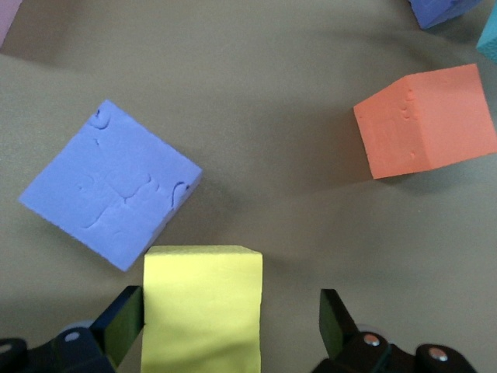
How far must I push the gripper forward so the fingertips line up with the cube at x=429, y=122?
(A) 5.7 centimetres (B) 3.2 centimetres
B
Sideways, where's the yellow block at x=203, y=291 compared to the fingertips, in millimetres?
13 millimetres left
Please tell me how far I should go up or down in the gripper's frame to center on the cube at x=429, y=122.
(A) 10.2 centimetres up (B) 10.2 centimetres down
A
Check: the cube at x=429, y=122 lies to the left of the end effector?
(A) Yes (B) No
B
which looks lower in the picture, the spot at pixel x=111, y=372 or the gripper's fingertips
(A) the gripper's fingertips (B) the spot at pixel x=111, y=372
B
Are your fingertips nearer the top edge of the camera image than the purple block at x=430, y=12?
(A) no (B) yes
A
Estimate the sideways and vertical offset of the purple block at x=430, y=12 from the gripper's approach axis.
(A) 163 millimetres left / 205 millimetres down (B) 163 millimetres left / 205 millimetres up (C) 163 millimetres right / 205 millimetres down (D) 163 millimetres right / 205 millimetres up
D
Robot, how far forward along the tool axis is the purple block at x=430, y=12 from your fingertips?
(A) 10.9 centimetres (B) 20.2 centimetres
A
